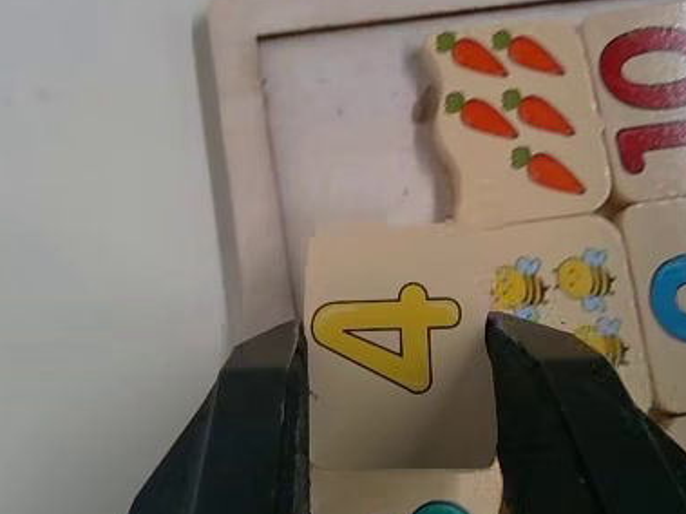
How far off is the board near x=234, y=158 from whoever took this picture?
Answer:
around 126 millimeters
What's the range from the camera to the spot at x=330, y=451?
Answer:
around 95 millimeters
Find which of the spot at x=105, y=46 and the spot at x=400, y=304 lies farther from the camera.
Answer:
the spot at x=105, y=46
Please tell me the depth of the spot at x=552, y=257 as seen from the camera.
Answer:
around 122 millimeters
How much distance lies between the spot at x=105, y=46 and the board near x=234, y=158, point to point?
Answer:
around 33 millimeters
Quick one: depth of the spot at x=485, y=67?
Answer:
around 127 millimeters
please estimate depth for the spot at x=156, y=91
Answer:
around 130 millimeters
